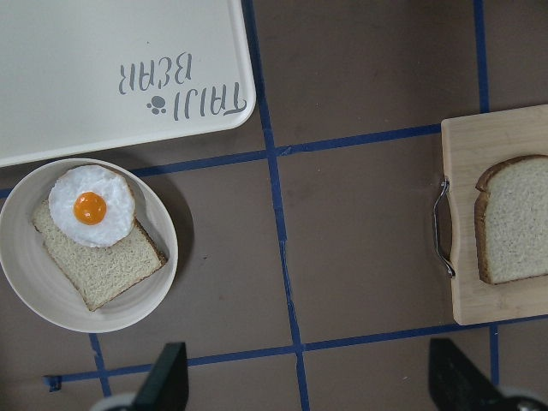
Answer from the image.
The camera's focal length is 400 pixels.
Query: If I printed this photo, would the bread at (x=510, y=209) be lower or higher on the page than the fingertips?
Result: higher
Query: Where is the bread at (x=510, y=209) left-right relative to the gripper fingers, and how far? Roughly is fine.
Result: right 24 cm
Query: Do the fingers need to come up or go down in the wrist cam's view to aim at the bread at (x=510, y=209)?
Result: up
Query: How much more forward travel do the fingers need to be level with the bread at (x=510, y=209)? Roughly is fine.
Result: about 27 cm
